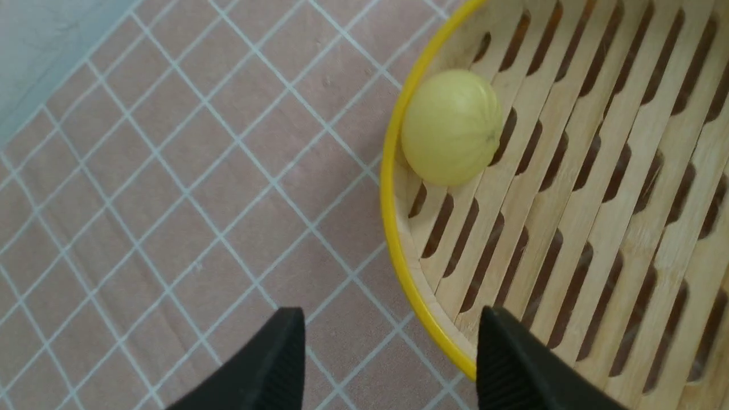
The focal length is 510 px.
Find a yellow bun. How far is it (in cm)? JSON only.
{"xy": [451, 126], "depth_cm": 22.9}
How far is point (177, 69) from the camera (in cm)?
35.6
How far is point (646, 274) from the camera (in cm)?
23.5
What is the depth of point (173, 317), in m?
0.326
